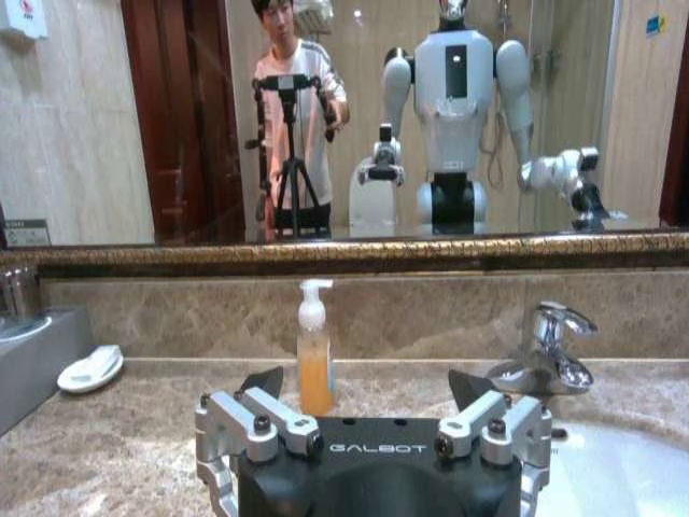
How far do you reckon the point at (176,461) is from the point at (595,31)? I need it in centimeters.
about 262.6 cm
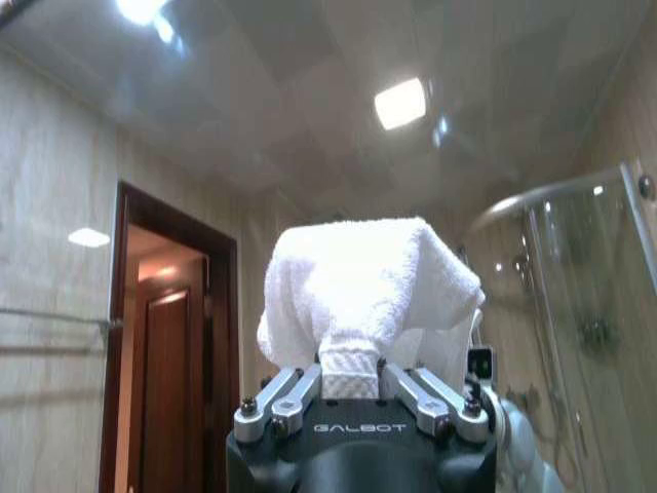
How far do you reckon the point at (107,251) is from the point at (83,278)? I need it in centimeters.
about 13.5 cm
